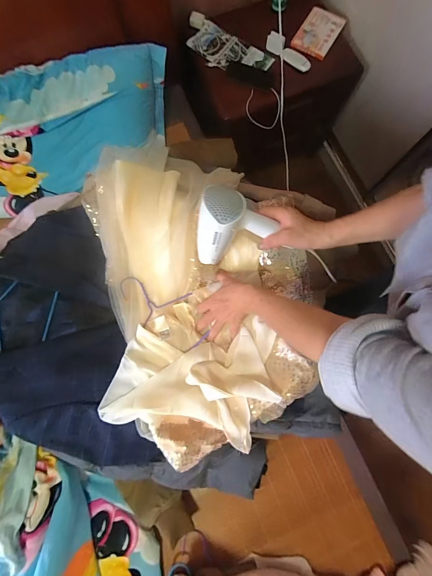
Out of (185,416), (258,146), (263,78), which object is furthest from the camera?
(258,146)

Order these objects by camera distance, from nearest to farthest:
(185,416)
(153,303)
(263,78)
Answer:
(185,416) → (153,303) → (263,78)

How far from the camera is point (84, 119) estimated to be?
2.347ft

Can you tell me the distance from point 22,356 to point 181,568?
0.61m

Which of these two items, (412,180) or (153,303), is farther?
(412,180)

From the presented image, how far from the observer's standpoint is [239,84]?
0.89 m

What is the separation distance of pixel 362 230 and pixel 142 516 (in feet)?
2.46

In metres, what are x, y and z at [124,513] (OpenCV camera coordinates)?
(-0.214, 0.528, 0.638)

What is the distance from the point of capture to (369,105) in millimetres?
1027

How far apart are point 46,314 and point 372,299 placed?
79.7 cm

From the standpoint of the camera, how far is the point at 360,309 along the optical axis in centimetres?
72.9

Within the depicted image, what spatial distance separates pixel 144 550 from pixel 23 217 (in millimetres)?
915

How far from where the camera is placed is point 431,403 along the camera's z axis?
18.4cm

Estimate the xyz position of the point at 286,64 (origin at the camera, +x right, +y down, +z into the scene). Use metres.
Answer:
(0.240, -0.761, 0.899)

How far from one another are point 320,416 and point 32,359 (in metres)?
0.61

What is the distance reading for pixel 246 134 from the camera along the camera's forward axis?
3.246 feet

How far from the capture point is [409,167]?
106.5cm

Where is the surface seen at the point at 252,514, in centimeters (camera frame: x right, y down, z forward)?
(8.6, 54.2, 65.4)

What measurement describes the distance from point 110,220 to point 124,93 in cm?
41.5

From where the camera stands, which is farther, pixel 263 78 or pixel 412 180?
pixel 412 180

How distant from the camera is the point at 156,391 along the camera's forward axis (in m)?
0.51

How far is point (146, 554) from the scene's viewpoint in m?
0.61

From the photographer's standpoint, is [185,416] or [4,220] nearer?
[185,416]
